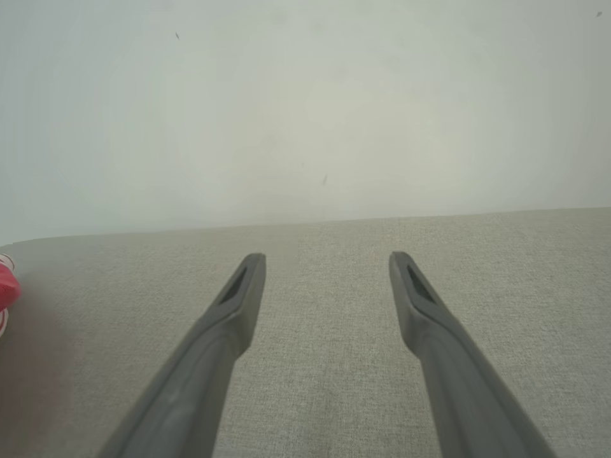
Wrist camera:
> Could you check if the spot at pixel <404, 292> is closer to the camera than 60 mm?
no
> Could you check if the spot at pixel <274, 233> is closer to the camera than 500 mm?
yes
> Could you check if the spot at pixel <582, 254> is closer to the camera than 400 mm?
yes
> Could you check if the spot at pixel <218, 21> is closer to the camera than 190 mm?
no
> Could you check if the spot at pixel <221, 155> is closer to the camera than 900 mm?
yes
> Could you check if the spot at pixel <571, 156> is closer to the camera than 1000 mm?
yes
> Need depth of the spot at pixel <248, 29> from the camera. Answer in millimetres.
approximately 437 mm
